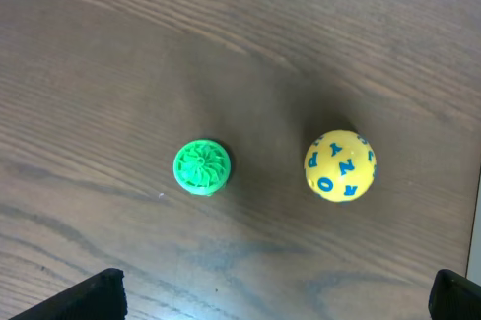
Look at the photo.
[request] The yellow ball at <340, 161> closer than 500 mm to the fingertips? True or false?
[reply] true
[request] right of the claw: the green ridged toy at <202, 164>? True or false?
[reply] false
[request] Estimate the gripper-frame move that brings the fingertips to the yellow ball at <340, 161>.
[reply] 56 mm to the right, 36 mm down, 172 mm forward
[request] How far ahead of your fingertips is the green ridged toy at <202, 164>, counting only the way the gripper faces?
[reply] 193 mm
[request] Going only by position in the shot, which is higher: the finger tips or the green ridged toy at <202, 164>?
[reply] the green ridged toy at <202, 164>
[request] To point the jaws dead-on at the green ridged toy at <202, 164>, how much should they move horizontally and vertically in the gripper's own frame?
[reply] 64 mm to the left, 49 mm down
